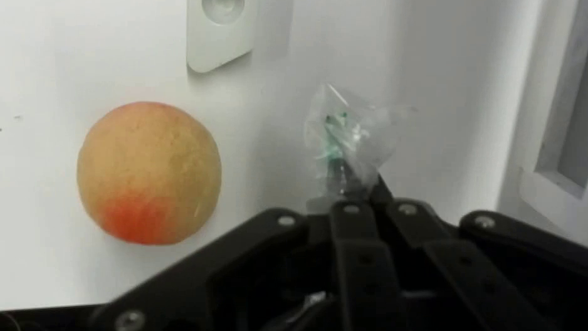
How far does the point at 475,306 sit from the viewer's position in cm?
8.6

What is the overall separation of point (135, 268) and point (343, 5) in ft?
0.688

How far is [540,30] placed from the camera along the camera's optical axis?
27.0 centimetres

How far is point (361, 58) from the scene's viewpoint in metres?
0.264

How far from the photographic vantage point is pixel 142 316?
8.5 cm

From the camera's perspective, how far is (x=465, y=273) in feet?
0.312

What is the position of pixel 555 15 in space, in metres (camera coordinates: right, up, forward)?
(0.145, 0.083, 0.265)

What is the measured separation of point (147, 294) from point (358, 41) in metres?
0.205

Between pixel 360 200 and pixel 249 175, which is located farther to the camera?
pixel 249 175

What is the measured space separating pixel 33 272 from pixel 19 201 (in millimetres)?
52

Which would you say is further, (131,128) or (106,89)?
(106,89)

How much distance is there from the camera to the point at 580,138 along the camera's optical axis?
0.276m

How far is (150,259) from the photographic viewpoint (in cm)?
29.8

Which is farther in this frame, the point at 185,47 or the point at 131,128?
the point at 185,47

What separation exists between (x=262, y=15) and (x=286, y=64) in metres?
0.029

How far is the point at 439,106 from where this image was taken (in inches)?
11.12

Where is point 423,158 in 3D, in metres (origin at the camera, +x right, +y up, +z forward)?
(0.081, 0.004, 0.296)

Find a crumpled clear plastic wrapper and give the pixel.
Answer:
[355, 140]
